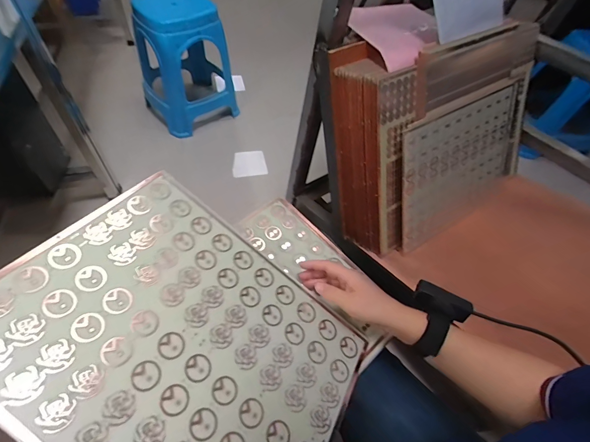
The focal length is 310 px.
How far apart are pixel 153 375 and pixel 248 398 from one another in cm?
10.9

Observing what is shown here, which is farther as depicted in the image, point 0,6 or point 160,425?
point 0,6

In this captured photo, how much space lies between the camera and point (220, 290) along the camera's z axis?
405mm

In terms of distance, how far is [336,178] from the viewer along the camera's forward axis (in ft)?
2.447

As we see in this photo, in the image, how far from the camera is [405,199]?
72.5 cm

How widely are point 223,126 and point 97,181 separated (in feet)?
2.289

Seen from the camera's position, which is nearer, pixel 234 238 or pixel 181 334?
pixel 181 334

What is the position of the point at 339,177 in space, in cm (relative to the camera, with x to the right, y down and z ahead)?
(10.3, -10.2, 73.5)

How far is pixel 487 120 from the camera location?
2.592ft

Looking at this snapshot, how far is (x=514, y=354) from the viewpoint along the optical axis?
391 millimetres

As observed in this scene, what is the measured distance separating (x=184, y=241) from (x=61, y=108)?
722 millimetres

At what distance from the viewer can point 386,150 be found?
65.6 centimetres

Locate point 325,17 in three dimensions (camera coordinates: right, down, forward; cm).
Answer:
(5.3, -35.6, 54.8)

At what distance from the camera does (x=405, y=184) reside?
0.695 metres

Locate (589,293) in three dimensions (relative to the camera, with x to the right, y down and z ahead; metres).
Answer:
(0.594, 0.146, 0.668)

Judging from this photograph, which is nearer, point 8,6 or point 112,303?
point 112,303

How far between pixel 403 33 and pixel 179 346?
70.7 centimetres

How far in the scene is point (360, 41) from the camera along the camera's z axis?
618 mm

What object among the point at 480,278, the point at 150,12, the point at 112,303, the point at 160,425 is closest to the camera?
the point at 160,425

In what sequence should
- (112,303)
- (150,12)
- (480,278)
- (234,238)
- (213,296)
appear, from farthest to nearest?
(150,12), (480,278), (234,238), (213,296), (112,303)

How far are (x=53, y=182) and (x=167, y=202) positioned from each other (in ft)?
2.698

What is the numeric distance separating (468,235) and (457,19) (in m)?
0.488

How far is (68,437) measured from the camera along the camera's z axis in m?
0.265
